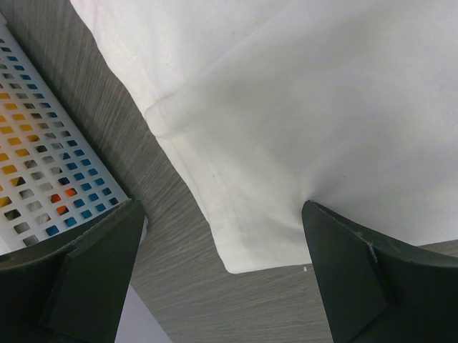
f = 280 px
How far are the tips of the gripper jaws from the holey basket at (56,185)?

About 14.2 centimeters.

